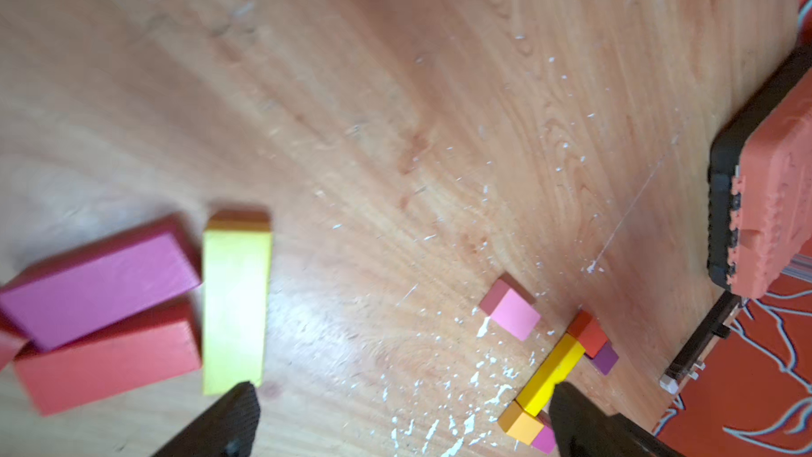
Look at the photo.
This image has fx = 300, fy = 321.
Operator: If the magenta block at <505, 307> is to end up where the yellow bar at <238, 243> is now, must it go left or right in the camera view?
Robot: Left.
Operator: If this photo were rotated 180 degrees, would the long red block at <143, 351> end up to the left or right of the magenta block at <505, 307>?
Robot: Right.
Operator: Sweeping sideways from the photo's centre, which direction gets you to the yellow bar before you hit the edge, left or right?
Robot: Left.
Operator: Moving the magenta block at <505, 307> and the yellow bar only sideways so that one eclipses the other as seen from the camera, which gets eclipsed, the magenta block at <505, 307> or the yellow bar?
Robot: The magenta block.
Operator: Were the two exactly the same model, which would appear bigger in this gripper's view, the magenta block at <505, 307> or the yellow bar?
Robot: The yellow bar.
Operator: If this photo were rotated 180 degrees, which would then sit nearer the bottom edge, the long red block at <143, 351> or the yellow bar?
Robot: The yellow bar.
